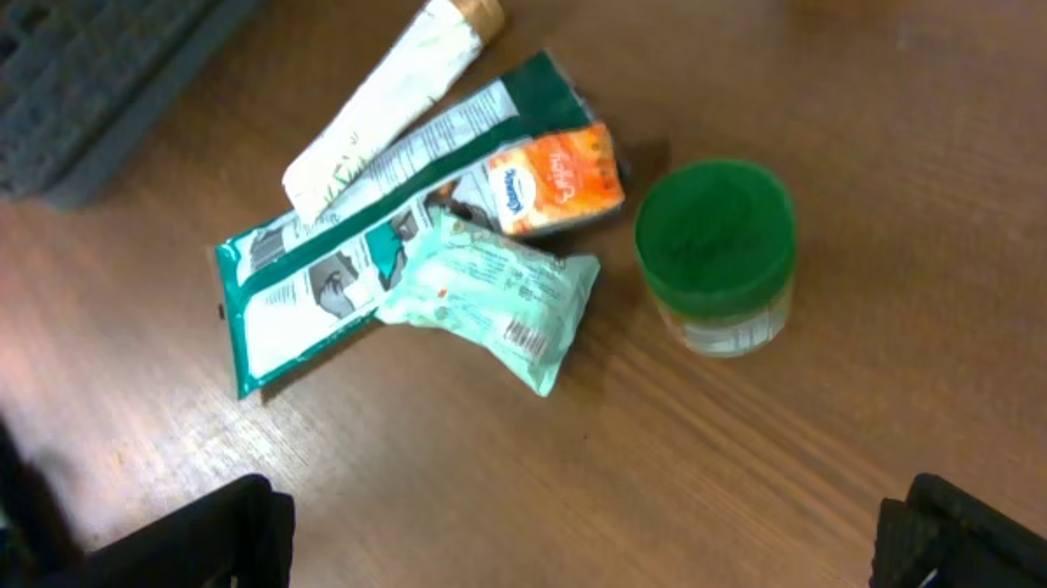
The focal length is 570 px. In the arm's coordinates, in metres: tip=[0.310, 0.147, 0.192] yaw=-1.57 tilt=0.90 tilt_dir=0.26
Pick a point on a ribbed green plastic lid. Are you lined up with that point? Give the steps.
Ribbed green plastic lid: at (713, 230)
Going straight down, the gripper lands at: (687, 548)
Gap right in the image: about 0.031 m
Gap up in the image: about 0.119 m
Image right, in the arm's axes = (cos(yaw), sin(yaw)) = (cos(-1.57), sin(-1.57)) = (0.001, -1.000)
Image up, in the arm's axes = (-sin(yaw), cos(yaw)) = (1.000, 0.001)
Move = gap right * image right + gap up * image up = 0.031 * (0.001, -1.000) + 0.119 * (1.000, 0.001) = (0.119, -0.031) m
Goal = tip + move = (0.310, 0.147) + (0.119, -0.031) = (0.429, 0.116) m
Length of the move = sqrt(0.119^2 + (-0.031)^2) = 0.123 m
Lined up (within 0.02 m)? 0.123 >= 0.02, so no
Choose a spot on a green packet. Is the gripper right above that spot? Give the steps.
Green packet: at (309, 277)
Going straight down, the gripper lands at: (687, 548)
Gap right in the image: about -0.242 m
Gap up in the image: about 0.175 m
Image right, in the arm's axes = (cos(yaw), sin(yaw)) = (cos(-1.57), sin(-1.57)) = (0.001, -1.000)
Image up, in the arm's axes = (-sin(yaw), cos(yaw)) = (1.000, 0.001)
Move = gap right * image right + gap up * image up = -0.242 * (0.001, -1.000) + 0.175 * (1.000, 0.001) = (0.175, 0.242) m
Goal = tip + move = (0.310, 0.147) + (0.175, 0.242) = (0.485, 0.389) m
Length of the move = sqrt(0.175^2 + 0.242^2) = 0.299 m
Lined up (within 0.02 m)? 0.299 >= 0.02, so no
